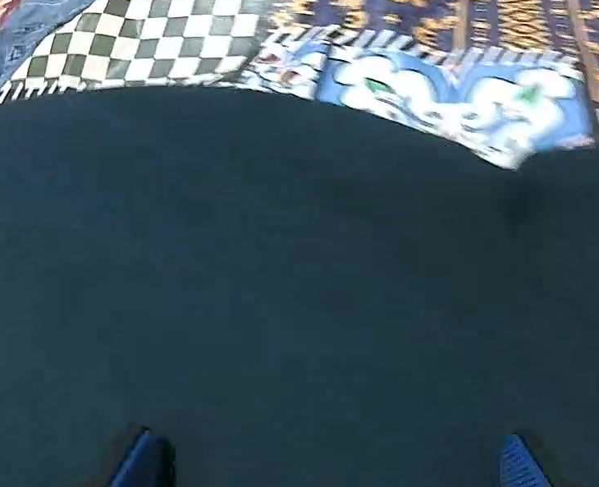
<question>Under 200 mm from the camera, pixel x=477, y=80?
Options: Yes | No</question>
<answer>No</answer>
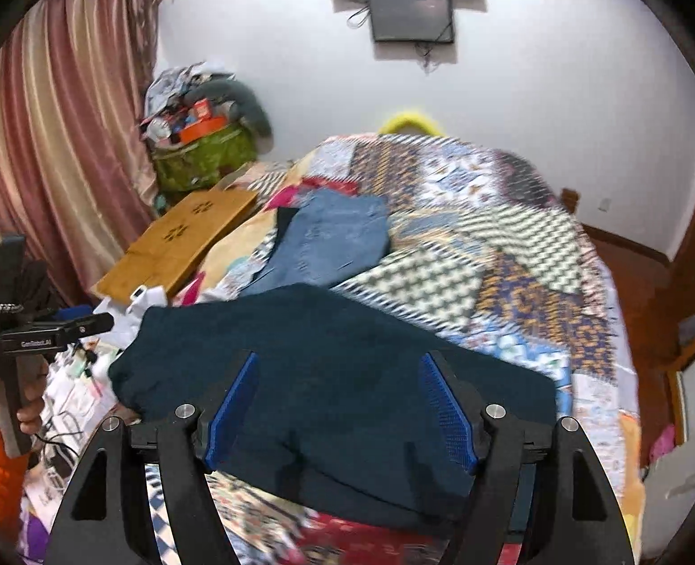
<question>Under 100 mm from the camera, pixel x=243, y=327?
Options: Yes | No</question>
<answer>No</answer>
